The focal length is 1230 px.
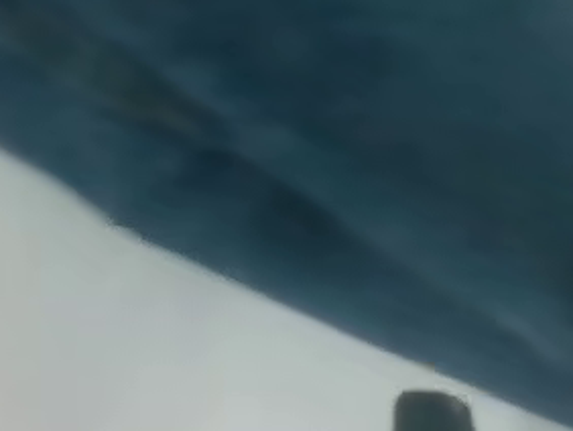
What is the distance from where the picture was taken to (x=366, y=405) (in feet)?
0.93

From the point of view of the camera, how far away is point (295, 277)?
0.930ft

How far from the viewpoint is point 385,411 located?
0.923 ft

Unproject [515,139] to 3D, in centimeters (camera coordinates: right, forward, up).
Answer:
(4.9, 26.5, 1.6)

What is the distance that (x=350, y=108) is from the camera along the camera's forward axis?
0.28 m

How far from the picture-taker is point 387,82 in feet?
0.90

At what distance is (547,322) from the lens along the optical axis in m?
0.26

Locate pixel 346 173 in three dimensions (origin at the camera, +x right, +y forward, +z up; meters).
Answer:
(0.013, 0.275, 0.009)

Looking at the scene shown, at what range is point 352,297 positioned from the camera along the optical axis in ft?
0.92

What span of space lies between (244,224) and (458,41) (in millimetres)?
64

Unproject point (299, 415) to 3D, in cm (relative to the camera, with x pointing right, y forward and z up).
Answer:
(0.3, 28.7, -4.6)

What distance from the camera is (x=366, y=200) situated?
0.899 ft

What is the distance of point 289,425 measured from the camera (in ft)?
0.94
